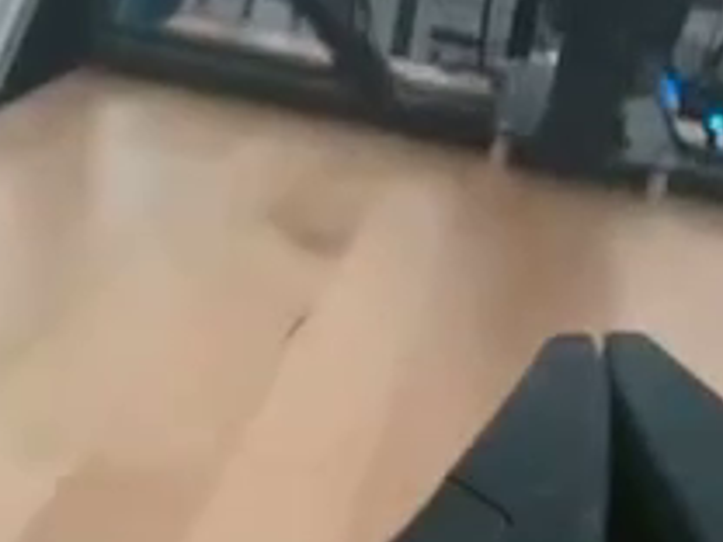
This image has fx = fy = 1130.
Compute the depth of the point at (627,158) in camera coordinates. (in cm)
72.8 cm.

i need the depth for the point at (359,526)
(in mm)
379 mm.

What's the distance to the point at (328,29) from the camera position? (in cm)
73.9 cm.

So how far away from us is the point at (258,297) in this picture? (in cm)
51.9 cm.

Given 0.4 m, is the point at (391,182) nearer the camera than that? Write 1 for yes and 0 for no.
0

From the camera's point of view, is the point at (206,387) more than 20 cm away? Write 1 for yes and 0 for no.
1

